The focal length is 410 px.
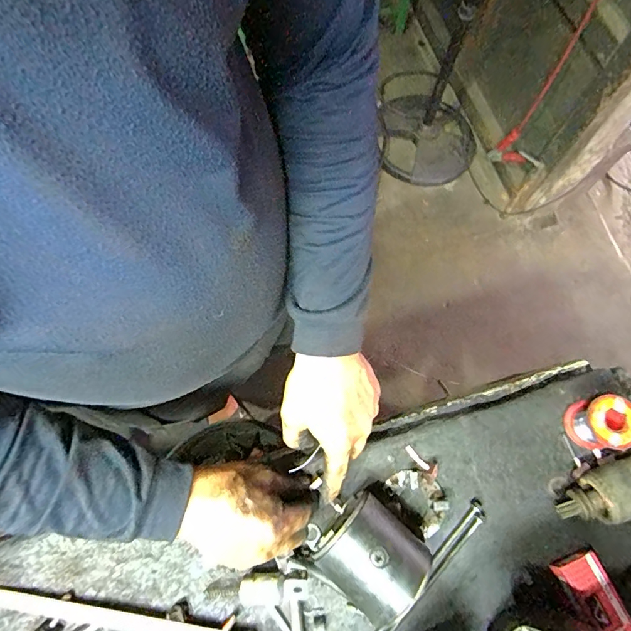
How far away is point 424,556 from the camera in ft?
1.198

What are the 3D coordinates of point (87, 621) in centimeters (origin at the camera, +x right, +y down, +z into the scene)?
(-21.2, 28.5, 39.0)

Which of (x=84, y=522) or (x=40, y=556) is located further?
(x=40, y=556)

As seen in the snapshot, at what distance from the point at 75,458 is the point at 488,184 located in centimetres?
139.9

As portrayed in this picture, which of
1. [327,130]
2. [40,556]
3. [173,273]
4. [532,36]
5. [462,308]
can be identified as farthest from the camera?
[462,308]

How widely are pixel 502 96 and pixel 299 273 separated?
1198 millimetres

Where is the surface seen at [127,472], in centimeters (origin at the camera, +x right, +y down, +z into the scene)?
(-14.8, 12.5, 33.1)

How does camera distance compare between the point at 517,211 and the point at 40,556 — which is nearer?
the point at 40,556

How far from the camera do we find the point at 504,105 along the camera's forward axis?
47.52 inches

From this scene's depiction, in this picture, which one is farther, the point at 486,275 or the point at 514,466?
the point at 486,275

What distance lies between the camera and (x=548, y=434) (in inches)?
17.74

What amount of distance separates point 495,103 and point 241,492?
4.428ft

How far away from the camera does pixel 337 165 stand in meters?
0.317

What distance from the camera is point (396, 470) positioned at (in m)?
0.440

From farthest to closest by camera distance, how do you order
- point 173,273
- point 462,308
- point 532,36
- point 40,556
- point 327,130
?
point 462,308 → point 532,36 → point 40,556 → point 327,130 → point 173,273

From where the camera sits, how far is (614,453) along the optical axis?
0.423 metres

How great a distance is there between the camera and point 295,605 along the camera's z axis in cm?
39.0

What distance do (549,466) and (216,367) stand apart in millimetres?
378

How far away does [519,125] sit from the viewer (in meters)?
1.173

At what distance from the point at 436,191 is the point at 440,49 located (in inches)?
18.34

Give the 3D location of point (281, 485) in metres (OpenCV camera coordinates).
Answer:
(-0.032, 0.162, 0.390)

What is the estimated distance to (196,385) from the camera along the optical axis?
0.338 m

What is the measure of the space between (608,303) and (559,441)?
3.447 feet
